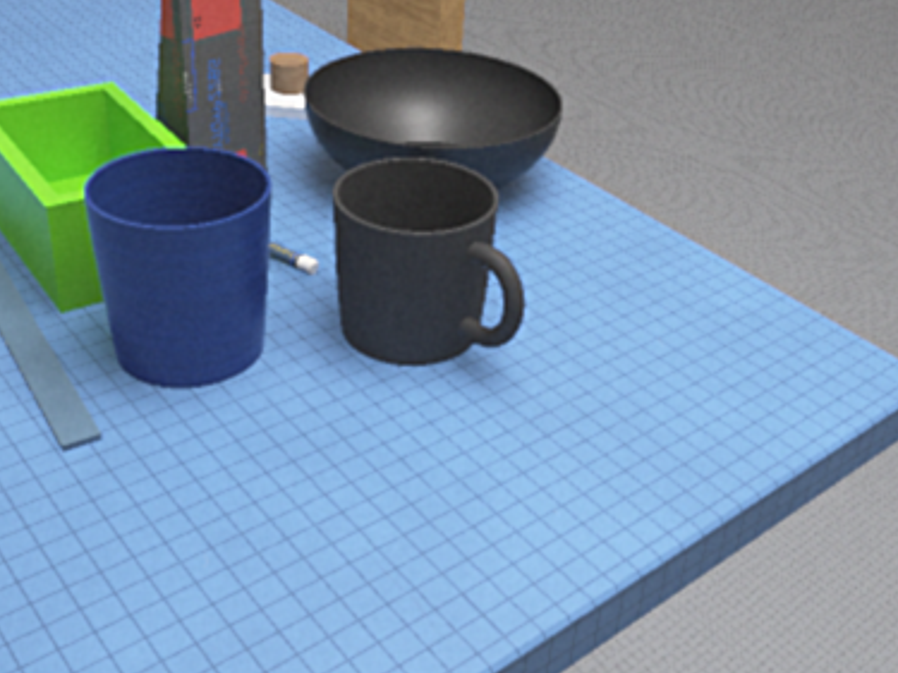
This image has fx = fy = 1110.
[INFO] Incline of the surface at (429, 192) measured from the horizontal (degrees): 89 deg
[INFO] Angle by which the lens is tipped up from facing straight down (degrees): 55 deg
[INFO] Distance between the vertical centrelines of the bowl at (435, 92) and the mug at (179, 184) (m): 0.22 metres
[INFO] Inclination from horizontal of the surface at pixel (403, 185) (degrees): 89 deg
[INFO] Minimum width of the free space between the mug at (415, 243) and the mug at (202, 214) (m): 0.03 metres
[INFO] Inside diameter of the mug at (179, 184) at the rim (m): 0.07 metres
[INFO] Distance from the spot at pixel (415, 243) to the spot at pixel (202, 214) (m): 0.11 metres
